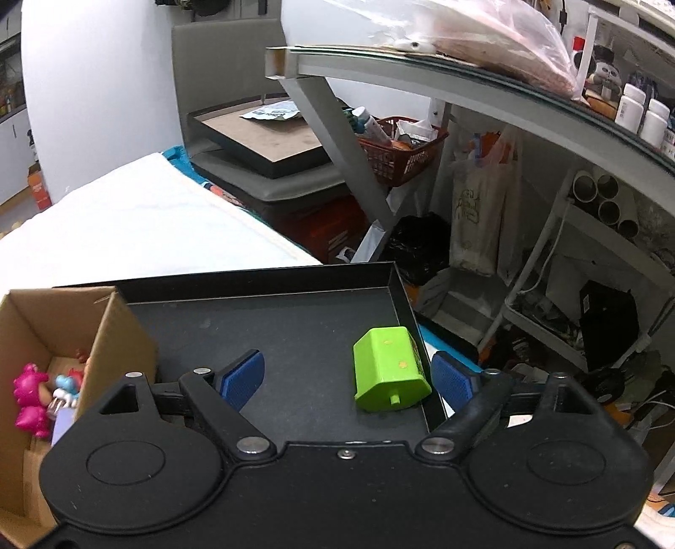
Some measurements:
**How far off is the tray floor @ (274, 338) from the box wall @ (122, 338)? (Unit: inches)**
About 5.3 inches, straight-line.

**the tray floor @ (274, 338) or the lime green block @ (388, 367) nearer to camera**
The lime green block is in front.

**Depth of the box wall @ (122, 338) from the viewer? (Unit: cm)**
Maybe 17.6 centimeters.

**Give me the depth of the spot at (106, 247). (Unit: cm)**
I'd say 36.0 centimeters.

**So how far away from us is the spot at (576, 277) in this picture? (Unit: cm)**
Its depth is about 55.2 centimeters.

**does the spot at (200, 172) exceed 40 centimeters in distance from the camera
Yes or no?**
yes

